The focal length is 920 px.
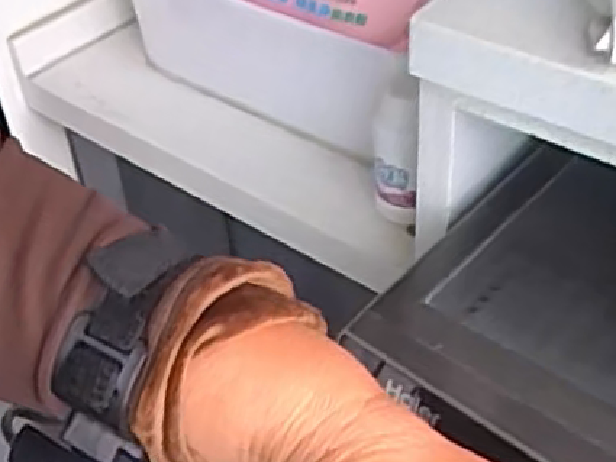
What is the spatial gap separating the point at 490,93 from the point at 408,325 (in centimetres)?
15.8

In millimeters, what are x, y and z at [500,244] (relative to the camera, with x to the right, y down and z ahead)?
(137, 9, 666)

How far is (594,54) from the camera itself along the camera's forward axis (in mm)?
537

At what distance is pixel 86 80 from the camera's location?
1.010m

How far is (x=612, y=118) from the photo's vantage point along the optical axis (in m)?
0.542

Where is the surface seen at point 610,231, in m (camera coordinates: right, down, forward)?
(0.206, 0.000, 0.642)

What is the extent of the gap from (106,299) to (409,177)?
0.484 meters

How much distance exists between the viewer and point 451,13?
608mm

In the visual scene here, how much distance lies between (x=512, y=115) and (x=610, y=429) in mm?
202

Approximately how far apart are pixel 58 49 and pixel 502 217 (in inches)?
22.96

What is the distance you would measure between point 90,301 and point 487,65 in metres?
0.341

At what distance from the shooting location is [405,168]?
0.771 m

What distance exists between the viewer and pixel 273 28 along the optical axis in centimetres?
86.7

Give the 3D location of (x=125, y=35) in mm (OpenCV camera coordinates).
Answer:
(-212, -227, 1056)

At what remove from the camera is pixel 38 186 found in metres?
0.353

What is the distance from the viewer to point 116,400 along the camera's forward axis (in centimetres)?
31.0

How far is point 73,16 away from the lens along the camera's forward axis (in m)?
1.042
